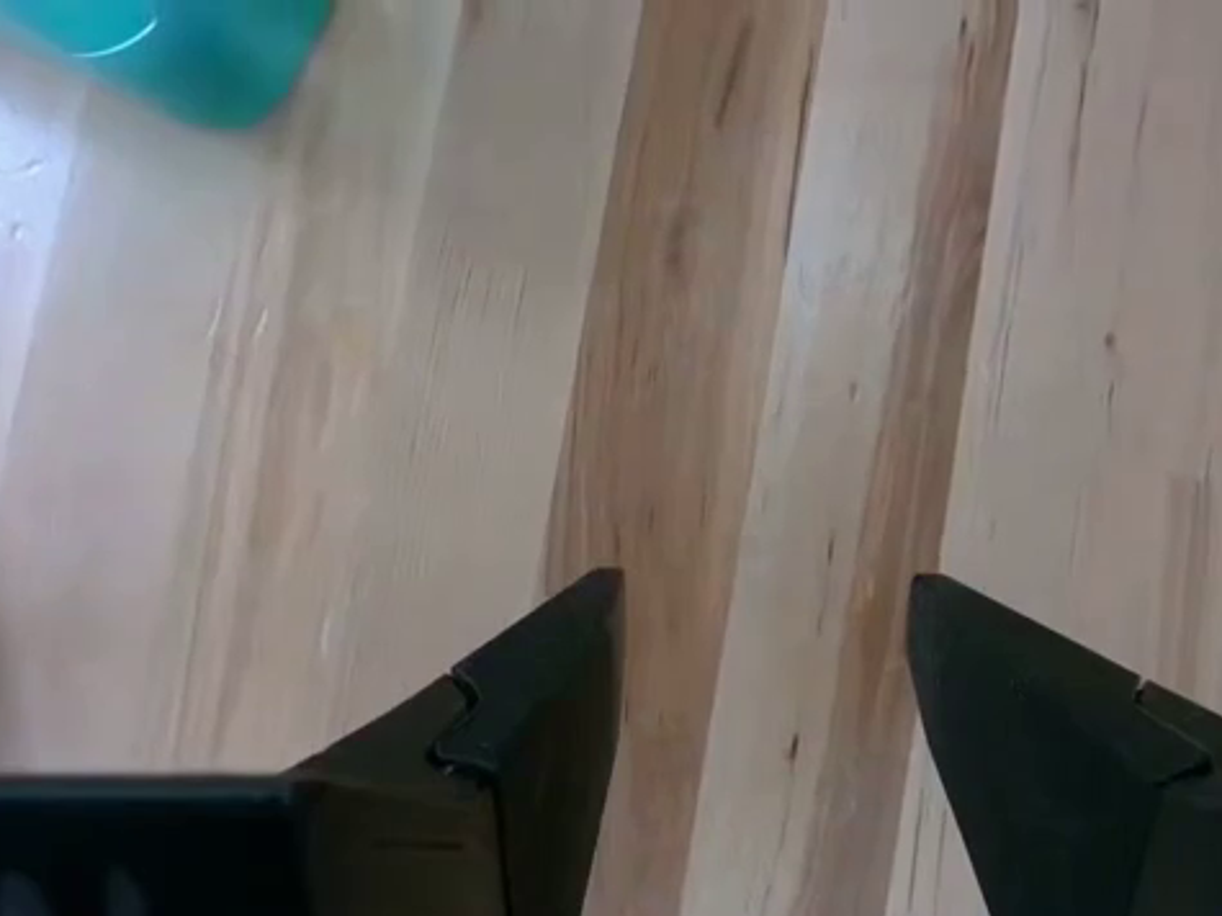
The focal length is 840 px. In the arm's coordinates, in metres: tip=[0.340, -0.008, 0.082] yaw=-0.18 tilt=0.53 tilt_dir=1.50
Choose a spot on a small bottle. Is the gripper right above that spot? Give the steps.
Small bottle: pixel (212, 55)
Going straight down, the gripper lands at: (773, 617)
Error right in the image ≈ -0.127 m
Error up in the image ≈ 0.126 m
Image right, in the arm's axes = (cos(yaw), sin(yaw)) = (cos(-0.18), sin(-0.18)) = (0.984, -0.179)
Image up, in the arm's axes = (-sin(yaw), cos(yaw)) = (0.179, 0.984)
Move = error right × image right + error up × image up = -0.127 × (0.984, -0.179) + 0.126 × (0.179, 0.984) = (-0.102, 0.147) m
Target = tip + move = (0.340, -0.008) + (-0.102, 0.147) = (0.238, 0.139) m
Distance to move = √((-0.102)² + 0.147²) = 0.179 m
Lined up (within 0.02 m)? 0.179 ≥ 0.02, so no
